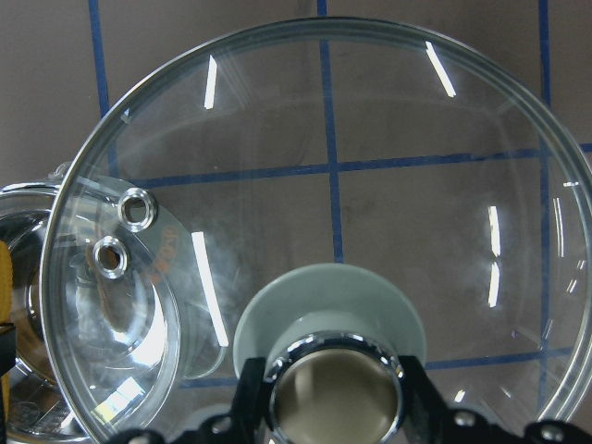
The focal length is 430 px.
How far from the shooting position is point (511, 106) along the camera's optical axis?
17.9 cm

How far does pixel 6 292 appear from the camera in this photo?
0.309 meters

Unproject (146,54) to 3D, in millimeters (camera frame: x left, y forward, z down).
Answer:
(166, 458, -177)

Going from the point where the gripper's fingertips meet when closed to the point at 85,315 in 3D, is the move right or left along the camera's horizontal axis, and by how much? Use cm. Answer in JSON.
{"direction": "left", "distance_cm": 11.1}

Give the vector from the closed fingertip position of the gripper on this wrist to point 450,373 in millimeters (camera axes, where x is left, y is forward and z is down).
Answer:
(-164, 341, 121)

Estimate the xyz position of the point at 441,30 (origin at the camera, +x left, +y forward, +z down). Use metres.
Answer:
(-0.151, 0.459, -0.204)

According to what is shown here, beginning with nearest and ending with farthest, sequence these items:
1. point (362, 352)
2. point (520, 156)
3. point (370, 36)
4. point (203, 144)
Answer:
1. point (362, 352)
2. point (370, 36)
3. point (203, 144)
4. point (520, 156)

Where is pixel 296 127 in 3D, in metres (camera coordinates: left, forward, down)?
(0.005, 0.448, -0.096)

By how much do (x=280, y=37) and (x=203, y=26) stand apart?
33.1cm

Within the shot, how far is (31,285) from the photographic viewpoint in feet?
1.332

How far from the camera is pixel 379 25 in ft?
0.547

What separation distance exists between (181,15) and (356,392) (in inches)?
17.58

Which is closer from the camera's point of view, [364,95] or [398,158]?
[364,95]

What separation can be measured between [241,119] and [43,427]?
344 millimetres

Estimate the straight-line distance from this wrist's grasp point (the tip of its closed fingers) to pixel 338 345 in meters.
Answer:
0.037

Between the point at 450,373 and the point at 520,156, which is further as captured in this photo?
the point at 450,373

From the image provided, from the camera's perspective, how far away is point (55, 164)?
0.470 m

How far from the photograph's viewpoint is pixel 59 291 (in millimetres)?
181

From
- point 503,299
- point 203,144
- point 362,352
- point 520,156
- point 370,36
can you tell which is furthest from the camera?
point 503,299

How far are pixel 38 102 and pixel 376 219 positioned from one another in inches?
15.40

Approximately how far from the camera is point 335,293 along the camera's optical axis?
0.150 m

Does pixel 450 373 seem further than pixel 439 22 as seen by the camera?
Yes

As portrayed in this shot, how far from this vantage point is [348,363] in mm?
129

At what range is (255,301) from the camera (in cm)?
14.8

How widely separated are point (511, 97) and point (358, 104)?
0.853ft

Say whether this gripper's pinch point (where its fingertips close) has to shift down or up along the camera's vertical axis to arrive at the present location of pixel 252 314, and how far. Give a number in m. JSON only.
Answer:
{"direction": "up", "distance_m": 0.027}

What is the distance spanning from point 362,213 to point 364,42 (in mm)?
317
